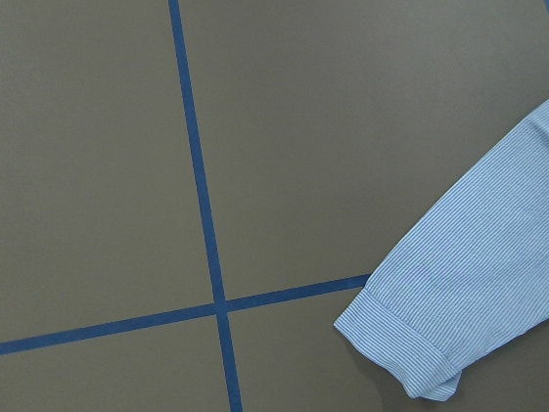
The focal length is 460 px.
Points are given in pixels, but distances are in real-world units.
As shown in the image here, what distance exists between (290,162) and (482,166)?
18.7 centimetres

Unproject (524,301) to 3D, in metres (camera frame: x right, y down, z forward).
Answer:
(0.225, 0.087, 0.411)

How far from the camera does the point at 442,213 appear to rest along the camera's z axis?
427mm

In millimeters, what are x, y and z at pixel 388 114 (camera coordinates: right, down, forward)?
(113, -91, 449)

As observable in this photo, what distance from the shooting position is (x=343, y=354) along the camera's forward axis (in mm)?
398

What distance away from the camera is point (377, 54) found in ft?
1.52

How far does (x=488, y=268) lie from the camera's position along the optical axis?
0.41 m

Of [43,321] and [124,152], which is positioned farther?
[124,152]

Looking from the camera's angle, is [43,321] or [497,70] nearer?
[43,321]

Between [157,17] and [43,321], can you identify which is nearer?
[43,321]

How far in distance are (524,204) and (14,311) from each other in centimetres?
47.2

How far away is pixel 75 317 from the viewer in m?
0.39

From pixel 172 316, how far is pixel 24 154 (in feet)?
0.67

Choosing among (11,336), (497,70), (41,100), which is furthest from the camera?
(497,70)

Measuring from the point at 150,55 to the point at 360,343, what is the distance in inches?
13.26

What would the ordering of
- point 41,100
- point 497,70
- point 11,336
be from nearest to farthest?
point 11,336 < point 41,100 < point 497,70

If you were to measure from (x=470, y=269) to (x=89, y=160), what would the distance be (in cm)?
36.3

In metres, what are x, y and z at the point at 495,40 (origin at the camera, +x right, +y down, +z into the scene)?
(0.232, -0.174, 0.474)

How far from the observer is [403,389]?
0.40 meters

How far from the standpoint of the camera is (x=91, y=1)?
458 millimetres

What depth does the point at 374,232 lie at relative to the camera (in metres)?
0.42

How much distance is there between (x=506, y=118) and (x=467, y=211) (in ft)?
0.36

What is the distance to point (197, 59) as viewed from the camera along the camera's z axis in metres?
0.45
